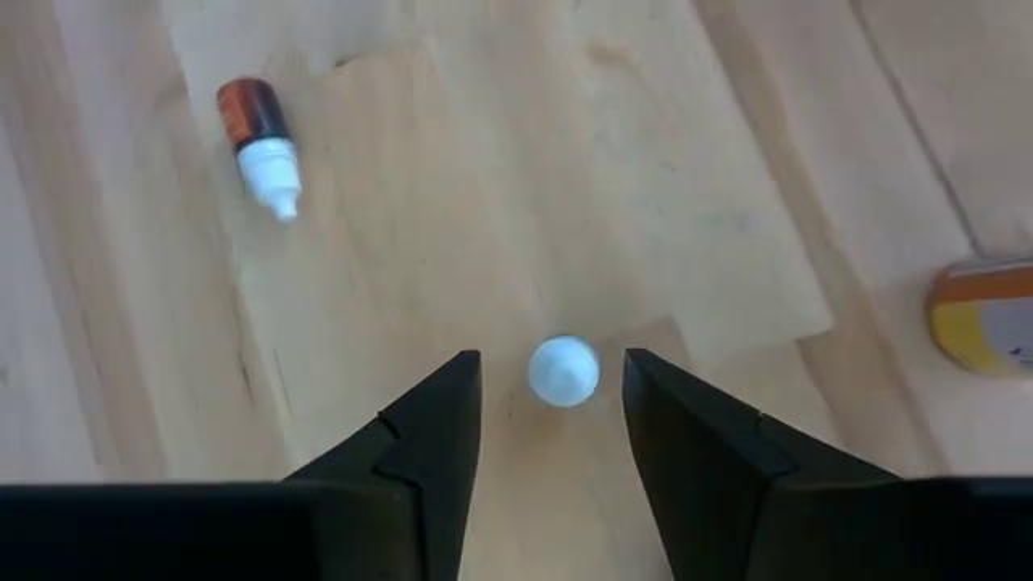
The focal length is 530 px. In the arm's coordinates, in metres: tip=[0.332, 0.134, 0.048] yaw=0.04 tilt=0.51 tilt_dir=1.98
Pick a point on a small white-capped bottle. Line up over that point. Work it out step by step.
Small white-capped bottle: at (249, 104)
Spot straight below the gripper: (573, 373)
Gap right in the image ≈ -0.106 m
Gap up in the image ≈ 0.084 m
Image right, in the arm's axes = (cos(yaw), sin(yaw)) = (cos(0.04), sin(0.04)) = (0.999, 0.040)
Image up, in the arm's axes = (-sin(yaw), cos(yaw)) = (-0.040, 0.999)
Move = gap right · image right + gap up · image up = -0.106 · (0.999, 0.040) + 0.084 · (-0.040, 0.999) = (-0.109, 0.080) m
New position = tip + move = (0.332, 0.134) + (-0.109, 0.080) = (0.223, 0.214) m
Distance to move = √((-0.109)² + 0.080²) = 0.135 m
Already lined up (within 0.02 m)? 0.135 ≥ 0.02, so no
